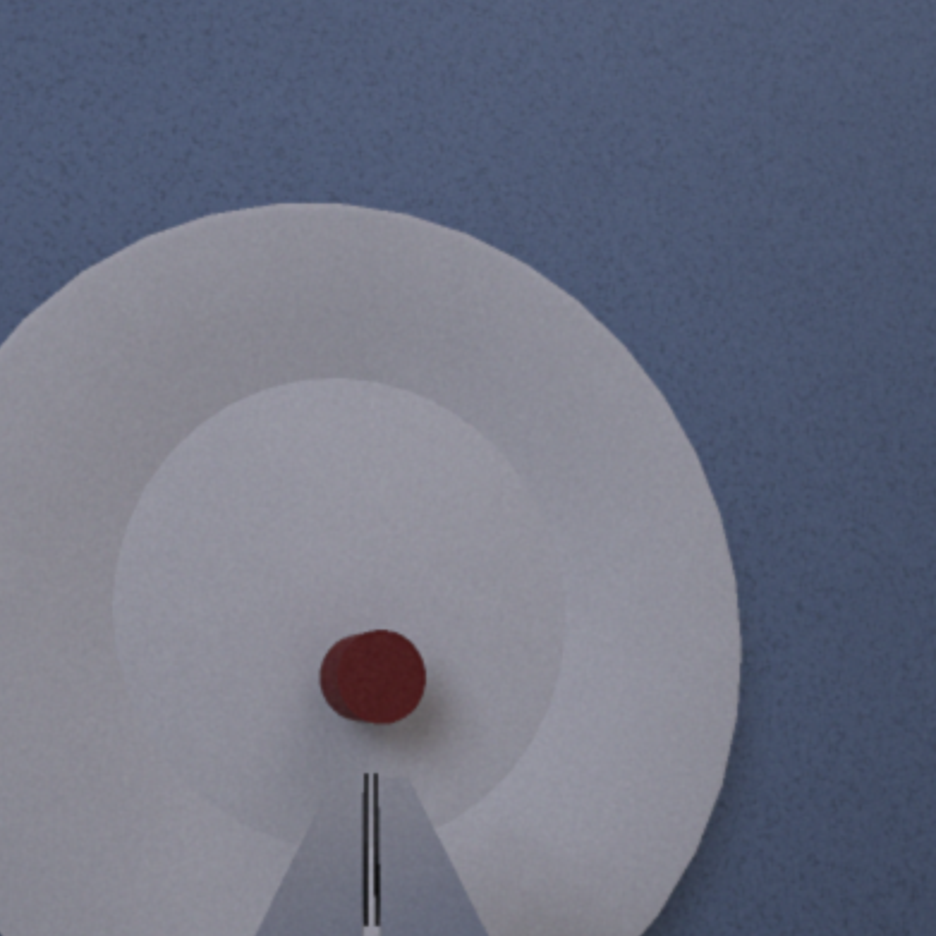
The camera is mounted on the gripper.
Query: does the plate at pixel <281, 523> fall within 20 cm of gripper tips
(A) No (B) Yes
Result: (B)
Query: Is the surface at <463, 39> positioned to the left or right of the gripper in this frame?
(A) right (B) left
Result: (A)
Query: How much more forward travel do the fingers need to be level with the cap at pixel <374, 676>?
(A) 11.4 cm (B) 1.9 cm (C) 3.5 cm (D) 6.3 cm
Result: (D)
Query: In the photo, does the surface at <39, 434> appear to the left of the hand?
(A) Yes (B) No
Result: (A)
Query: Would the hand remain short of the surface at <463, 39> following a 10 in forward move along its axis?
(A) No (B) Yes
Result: (A)
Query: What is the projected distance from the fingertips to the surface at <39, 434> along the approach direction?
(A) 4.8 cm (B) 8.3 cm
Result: (B)
